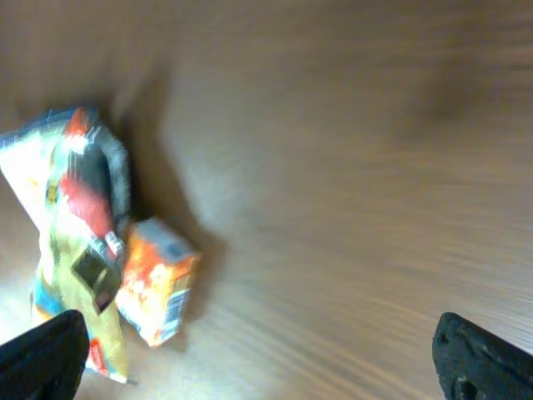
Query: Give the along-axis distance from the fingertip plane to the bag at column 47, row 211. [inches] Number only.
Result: 6.4
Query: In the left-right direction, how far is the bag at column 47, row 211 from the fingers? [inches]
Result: left: 6.2
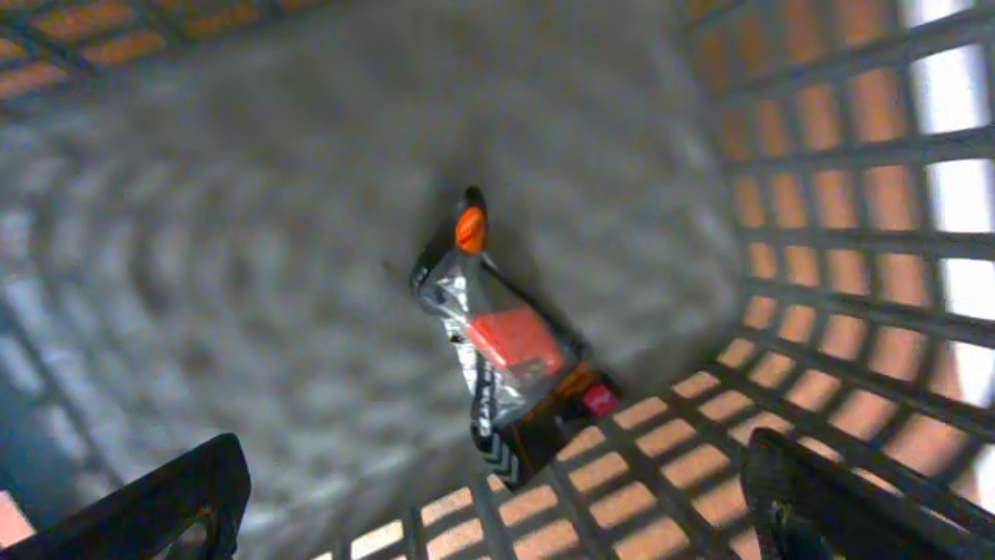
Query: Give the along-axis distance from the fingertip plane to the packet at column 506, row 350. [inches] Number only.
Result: 5.2
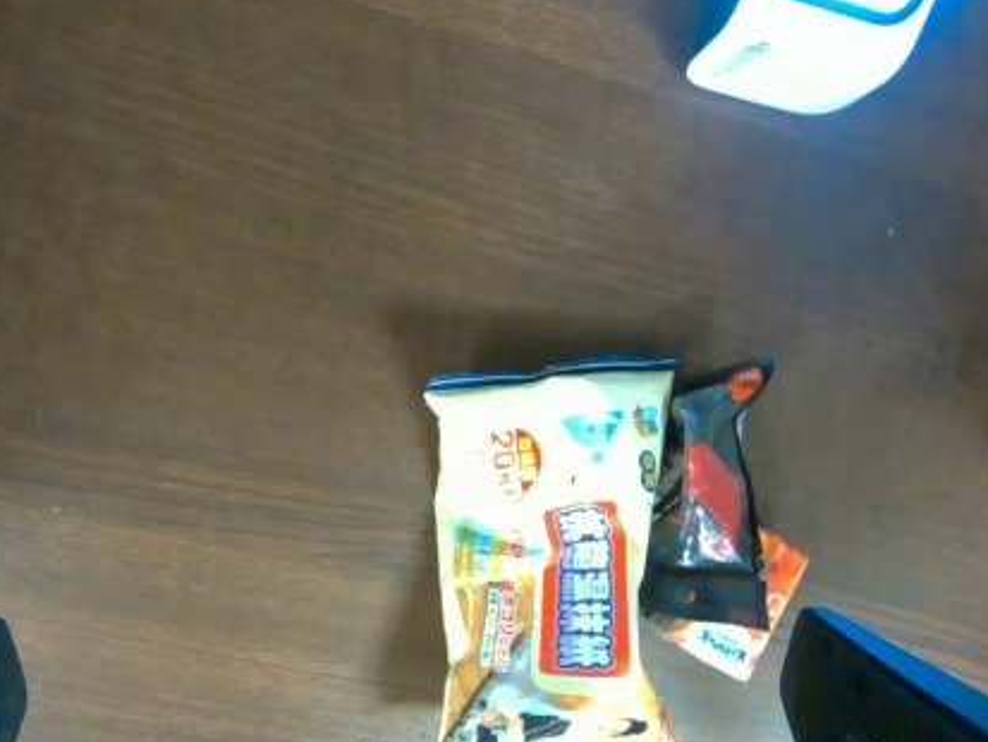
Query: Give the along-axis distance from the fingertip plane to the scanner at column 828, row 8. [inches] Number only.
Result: 12.4
